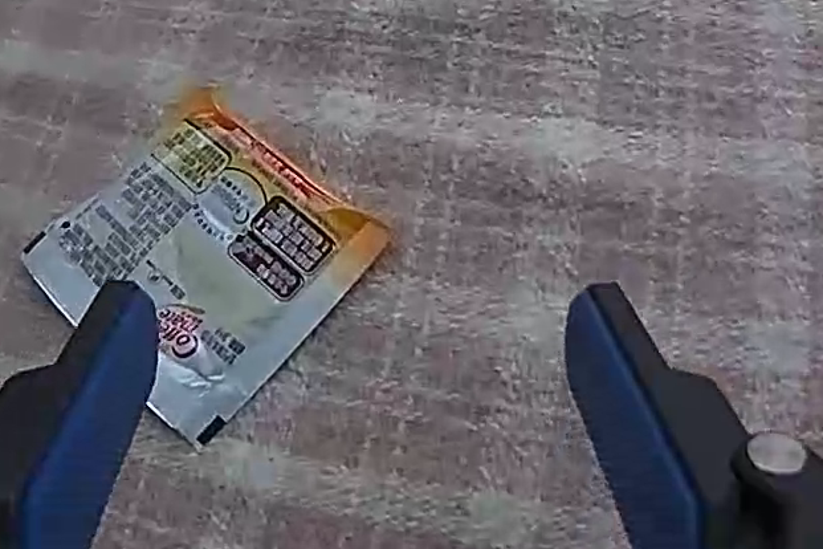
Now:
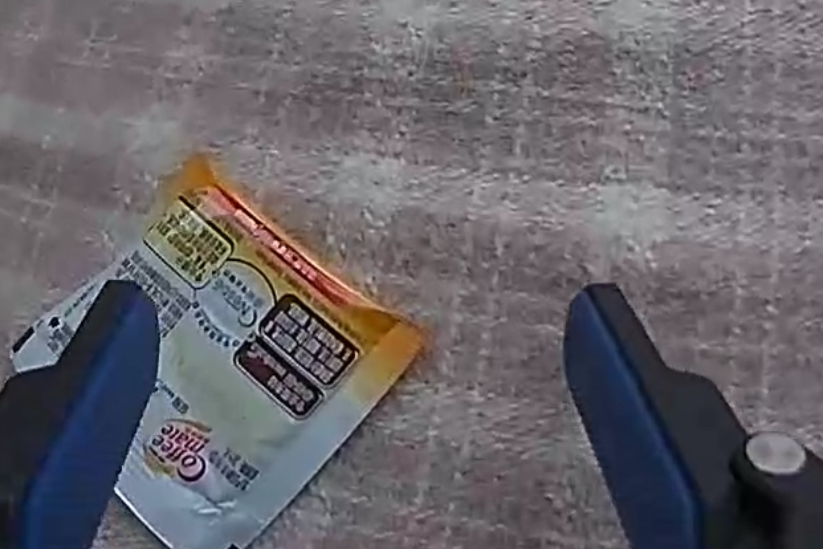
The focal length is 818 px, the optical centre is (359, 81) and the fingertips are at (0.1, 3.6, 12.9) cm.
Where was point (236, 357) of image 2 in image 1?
[230, 249]
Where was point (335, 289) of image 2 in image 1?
[317, 193]
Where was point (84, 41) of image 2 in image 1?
out of view
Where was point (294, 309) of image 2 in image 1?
[281, 208]
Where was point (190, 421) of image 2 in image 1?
[186, 305]
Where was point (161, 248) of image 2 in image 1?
[167, 160]
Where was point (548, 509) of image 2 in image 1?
[496, 380]
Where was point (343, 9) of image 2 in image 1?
out of view
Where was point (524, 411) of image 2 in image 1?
[475, 297]
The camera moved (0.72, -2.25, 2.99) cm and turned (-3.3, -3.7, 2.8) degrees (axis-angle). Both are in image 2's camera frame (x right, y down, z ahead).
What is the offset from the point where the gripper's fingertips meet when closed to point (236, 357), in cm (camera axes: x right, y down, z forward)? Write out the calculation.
Match in image 1: (230, 249)
Lens distortion: small
Corrected for the turn = (230, 249) rotated by (3.3, 3.7, -2.8) degrees = (292, 204)
Shift in y = 204 - 357 = -153 px
Pixels from centre = 204 - 81 = 123 px
Depth = (focal length · move down - pixels from centre · move ahead) / shift = (818 · (-2.25) - 123 · 2.99) / (-153) = (-1840.5 - 367.77) / (-153) = -2208.27 / (-153) = 14.4 cm
Right of the camera ≈ -2.3 cm
Down from the camera ≈ 5.1 cm
Offset = (right, down, depth) - fingertips = (-2.3, 5.1, 14.4) - (0.1, 3.6, 12.9) = (-2.4, 1.5, 1.5) cm
Between the fingers? maybe
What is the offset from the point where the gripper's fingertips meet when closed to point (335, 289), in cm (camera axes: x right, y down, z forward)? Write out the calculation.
Match in image 1: (317, 193)
Lens distortion: small
Corrected for the turn = (317, 193) rotated by (3.3, 3.7, -2.8) degrees = (374, 146)
Shift in y = 146 - 289 = -143 px
Pixels from centre = 146 - 81 = 65 px
Depth = (focal length · move down - pixels from centre · move ahead) / shift = (818 · (-2.25) - 65 · 2.99) / (-143) = (-1840.5 - 194.35) / (-143) = -2034.85 / (-143) = 14.2 cm
Right of the camera = (x - centre x) · depth / focal length = (335 - 359) · 14.2 / 818 = -0.4 cm
Down from the camera = (y - centre y) · depth / focal length = (289 - 81) · 14.2 / 818 = 3.6 cm
Offset = (right, down, depth) - fingertips = (-0.4, 3.6, 14.2) - (0.1, 3.6, 12.9) = (-0.5, 0.0, 1.3) cm
Between the fingers? maybe
